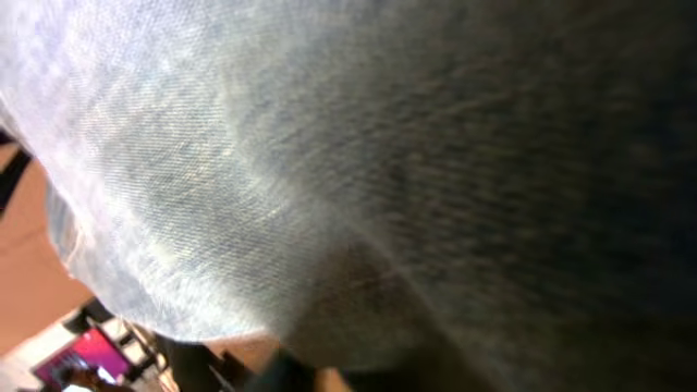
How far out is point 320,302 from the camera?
87 mm

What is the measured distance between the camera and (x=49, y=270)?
0.600 meters

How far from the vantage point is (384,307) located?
0.077m
